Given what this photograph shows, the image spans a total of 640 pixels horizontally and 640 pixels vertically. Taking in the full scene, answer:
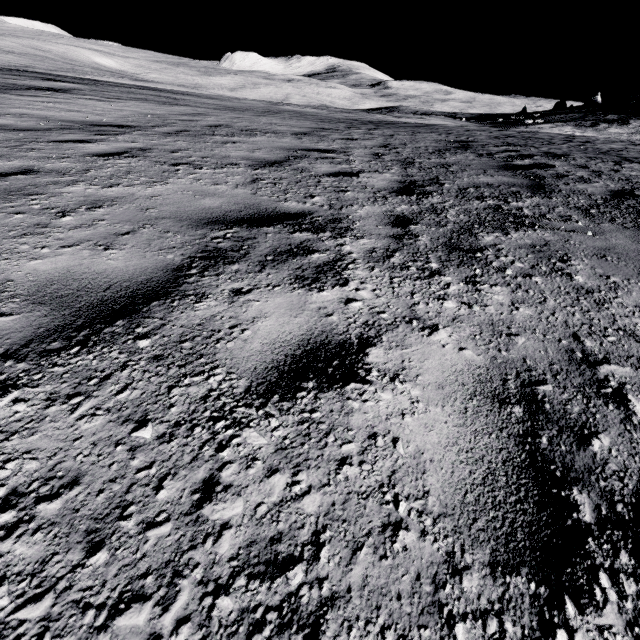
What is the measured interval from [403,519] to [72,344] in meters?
1.61

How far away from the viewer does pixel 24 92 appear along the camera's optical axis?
28.3 feet

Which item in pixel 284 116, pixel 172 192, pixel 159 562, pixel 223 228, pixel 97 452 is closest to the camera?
pixel 159 562

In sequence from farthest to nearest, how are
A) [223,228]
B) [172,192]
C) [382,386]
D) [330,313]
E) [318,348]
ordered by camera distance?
1. [172,192]
2. [223,228]
3. [330,313]
4. [318,348]
5. [382,386]

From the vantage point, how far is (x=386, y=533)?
1.04m

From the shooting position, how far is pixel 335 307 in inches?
78.0

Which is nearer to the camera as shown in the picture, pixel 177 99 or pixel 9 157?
pixel 9 157

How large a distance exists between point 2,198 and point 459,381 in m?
3.93

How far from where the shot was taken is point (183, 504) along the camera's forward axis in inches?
41.0

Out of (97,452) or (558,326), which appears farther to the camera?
(558,326)

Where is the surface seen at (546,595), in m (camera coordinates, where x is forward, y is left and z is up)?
(0.96, -0.68, -0.83)

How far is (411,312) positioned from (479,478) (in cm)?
104

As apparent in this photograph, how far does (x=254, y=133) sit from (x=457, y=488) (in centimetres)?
824

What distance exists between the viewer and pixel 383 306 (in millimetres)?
2049

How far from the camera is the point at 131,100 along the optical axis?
409 inches

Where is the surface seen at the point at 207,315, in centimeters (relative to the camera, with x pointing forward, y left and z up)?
(178, 63, 3)

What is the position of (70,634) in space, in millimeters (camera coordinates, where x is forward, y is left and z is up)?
(791, 617, -777)

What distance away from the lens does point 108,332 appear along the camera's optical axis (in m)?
1.59

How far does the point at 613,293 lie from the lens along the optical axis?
2359 millimetres

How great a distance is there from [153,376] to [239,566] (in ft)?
2.76

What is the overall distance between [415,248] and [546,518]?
7.04ft

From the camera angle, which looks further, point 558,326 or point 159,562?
point 558,326

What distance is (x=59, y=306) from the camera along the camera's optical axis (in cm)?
171
